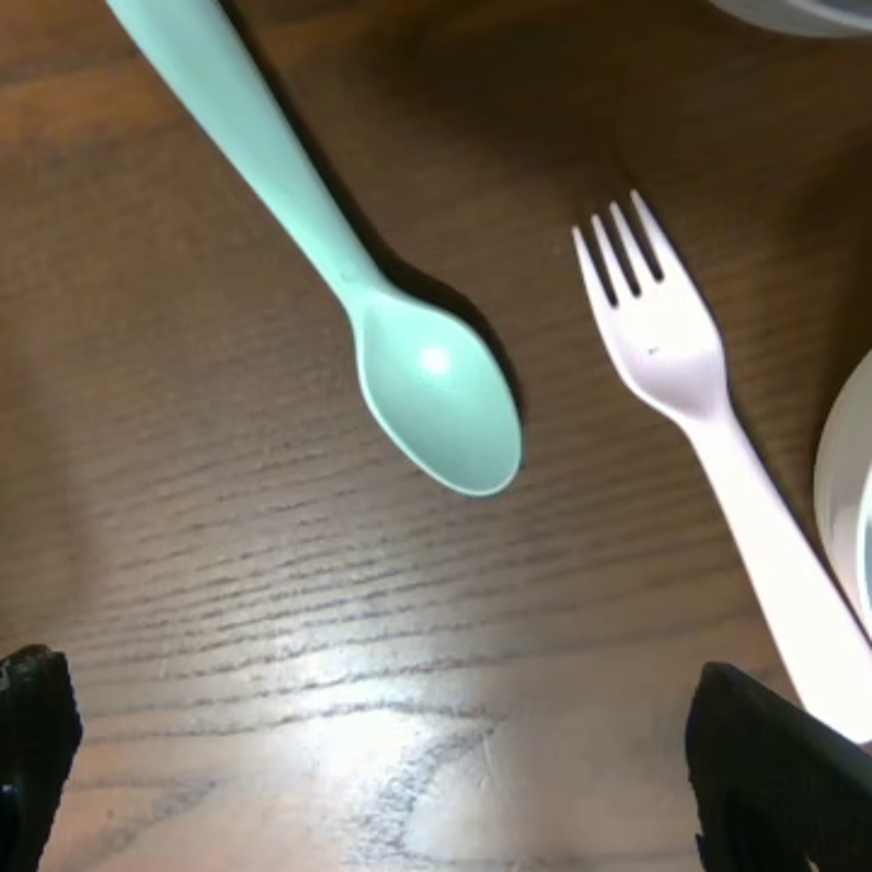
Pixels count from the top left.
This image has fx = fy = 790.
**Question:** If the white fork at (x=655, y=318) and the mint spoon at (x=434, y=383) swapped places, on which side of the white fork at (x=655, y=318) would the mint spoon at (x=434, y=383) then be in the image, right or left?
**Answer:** right

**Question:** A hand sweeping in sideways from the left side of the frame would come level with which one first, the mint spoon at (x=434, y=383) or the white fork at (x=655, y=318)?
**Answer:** the mint spoon

